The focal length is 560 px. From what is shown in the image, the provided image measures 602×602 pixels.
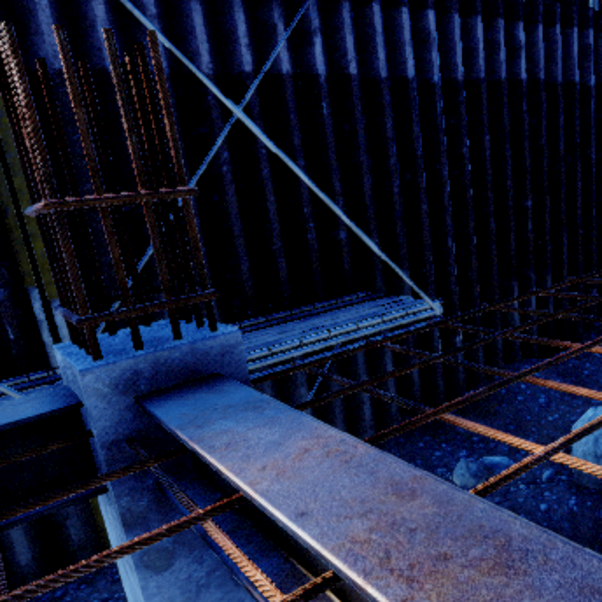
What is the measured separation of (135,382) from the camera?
218 cm

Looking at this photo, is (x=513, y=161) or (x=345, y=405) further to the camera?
(x=513, y=161)

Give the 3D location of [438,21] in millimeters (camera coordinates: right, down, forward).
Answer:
(2115, -4101, 8511)

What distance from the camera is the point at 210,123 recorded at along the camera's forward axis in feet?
22.6

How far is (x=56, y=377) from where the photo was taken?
19.5 feet

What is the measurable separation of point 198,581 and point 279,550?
3.03ft

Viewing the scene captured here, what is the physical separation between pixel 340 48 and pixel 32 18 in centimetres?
349

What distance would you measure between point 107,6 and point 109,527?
18.1ft

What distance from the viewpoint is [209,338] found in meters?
2.31

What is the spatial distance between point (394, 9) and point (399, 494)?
8.25m

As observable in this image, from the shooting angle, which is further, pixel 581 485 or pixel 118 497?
pixel 581 485

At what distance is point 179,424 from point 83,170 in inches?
200

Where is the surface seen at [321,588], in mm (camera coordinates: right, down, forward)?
(44, 577, 1075)

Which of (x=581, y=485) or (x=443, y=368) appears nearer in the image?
(x=581, y=485)

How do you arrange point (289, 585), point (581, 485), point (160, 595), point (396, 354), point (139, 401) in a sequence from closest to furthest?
point (289, 585), point (139, 401), point (160, 595), point (581, 485), point (396, 354)

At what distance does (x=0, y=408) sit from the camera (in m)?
2.31

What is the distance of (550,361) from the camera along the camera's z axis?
6.89 ft

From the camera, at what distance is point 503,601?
787 millimetres

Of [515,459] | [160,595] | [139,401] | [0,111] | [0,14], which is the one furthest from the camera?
[515,459]

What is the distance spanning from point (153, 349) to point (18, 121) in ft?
3.10

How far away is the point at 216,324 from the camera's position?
2.39 metres

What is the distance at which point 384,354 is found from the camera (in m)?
8.33

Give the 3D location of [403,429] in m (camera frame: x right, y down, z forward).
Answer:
(0.34, 0.42, 1.74)
